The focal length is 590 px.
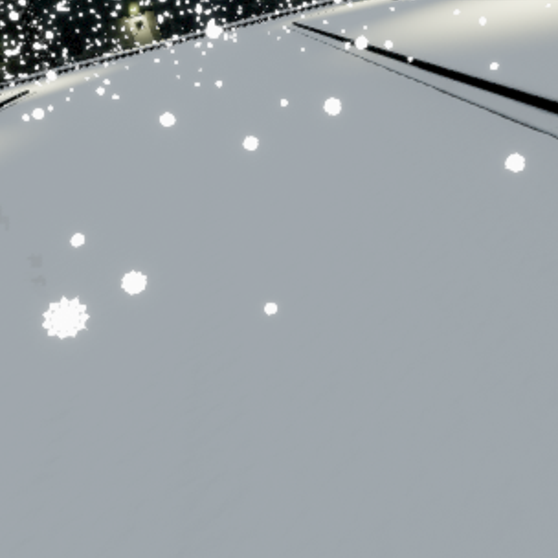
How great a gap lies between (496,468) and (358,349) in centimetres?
139

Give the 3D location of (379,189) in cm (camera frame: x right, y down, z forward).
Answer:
(120, -107, 677)

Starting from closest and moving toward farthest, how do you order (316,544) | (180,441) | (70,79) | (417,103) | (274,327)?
1. (316,544)
2. (180,441)
3. (274,327)
4. (417,103)
5. (70,79)

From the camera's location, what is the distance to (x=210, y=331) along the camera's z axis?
500cm

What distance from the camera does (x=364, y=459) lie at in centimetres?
332

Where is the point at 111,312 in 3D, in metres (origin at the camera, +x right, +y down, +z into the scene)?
(-1.58, 0.29, 5.85)

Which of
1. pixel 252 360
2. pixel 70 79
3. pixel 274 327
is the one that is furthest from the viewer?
pixel 70 79

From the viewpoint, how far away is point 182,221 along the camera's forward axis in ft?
25.1

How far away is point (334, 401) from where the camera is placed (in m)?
3.81

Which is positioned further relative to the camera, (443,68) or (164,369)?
(443,68)

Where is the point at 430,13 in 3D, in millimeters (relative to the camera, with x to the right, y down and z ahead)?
(5397, -9454, 19616)

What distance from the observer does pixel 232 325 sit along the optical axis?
497 centimetres

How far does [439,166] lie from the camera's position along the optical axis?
6.96 metres

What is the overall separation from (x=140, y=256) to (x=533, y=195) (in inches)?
172

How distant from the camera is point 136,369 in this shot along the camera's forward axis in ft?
15.7

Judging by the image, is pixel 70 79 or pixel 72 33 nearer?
pixel 70 79

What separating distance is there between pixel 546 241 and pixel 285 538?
321 cm

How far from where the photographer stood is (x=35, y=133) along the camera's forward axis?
18.5 m

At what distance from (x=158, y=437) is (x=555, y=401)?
8.06 ft

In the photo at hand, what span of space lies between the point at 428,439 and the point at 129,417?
2.10 m

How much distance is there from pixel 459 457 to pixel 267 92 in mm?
13096

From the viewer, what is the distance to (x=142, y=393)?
14.8 feet

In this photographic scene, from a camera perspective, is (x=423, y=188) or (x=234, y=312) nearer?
(x=234, y=312)
